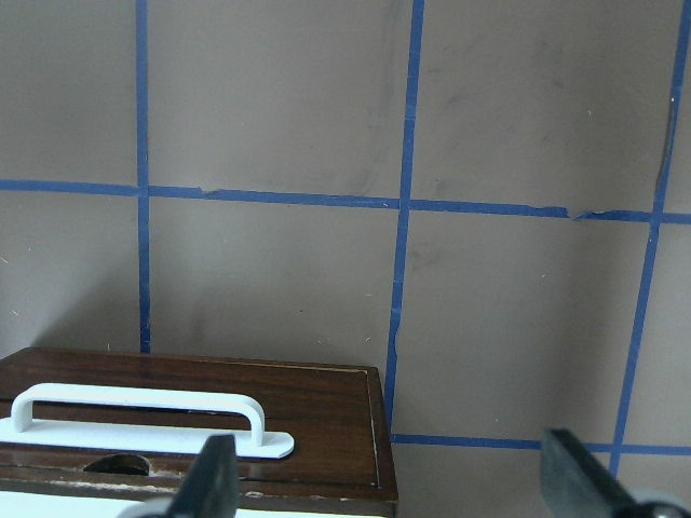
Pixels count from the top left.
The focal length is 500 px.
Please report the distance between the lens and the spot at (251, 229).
approximately 474 millimetres
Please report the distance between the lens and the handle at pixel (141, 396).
approximately 328 millimetres
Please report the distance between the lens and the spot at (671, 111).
approximately 454 millimetres
